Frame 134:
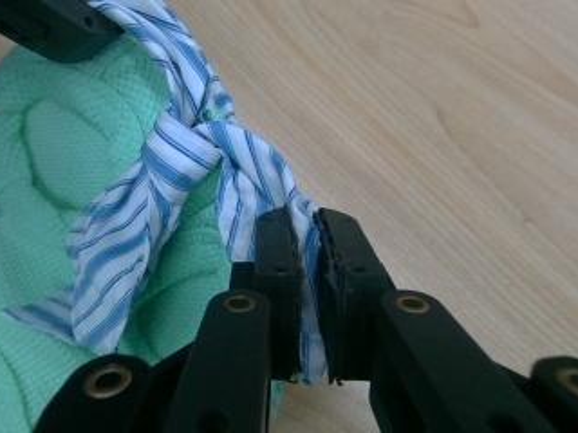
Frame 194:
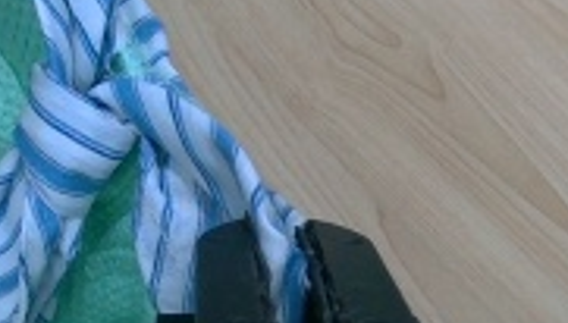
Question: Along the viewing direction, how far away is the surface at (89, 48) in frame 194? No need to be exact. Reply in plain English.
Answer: The surface at (89, 48) in frame 194 has a depth from the camera of 4 in.

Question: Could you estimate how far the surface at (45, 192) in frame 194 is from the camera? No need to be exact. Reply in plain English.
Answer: The surface at (45, 192) in frame 194 appears at a camera distance of 4 in.

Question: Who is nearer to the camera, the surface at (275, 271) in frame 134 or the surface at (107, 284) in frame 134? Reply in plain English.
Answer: Looking at the surface at (275, 271) in frame 134 and the surface at (107, 284) in frame 134, what sits nearer the lens is the surface at (275, 271) in frame 134.

